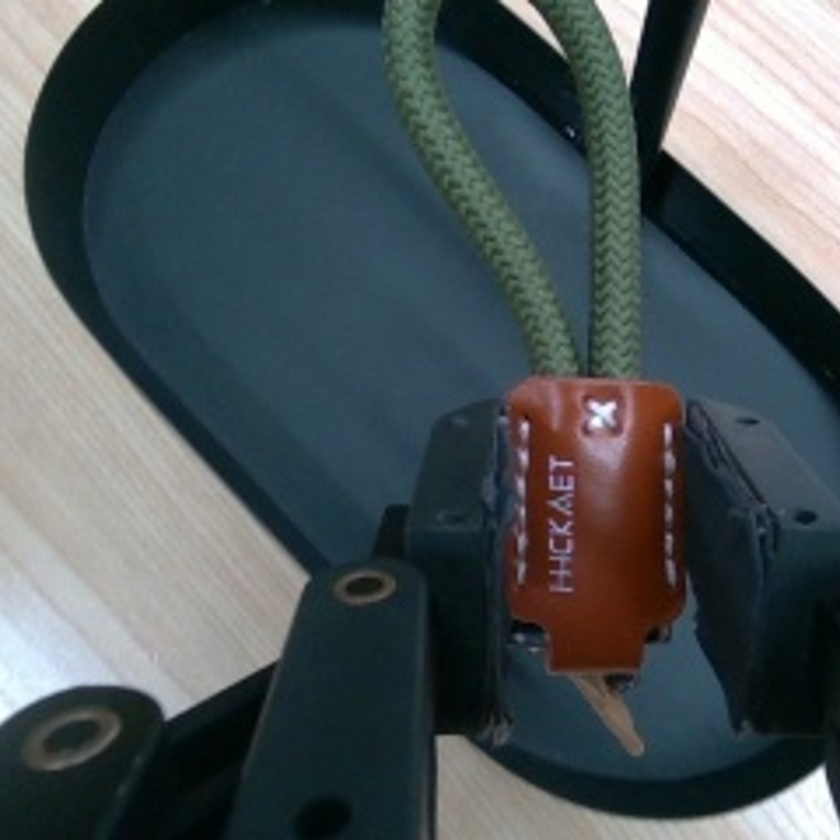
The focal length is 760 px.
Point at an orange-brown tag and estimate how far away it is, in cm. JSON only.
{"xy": [596, 537], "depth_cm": 9.7}
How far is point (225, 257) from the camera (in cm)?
24.1
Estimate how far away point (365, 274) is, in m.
0.241
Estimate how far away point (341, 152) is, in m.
0.249
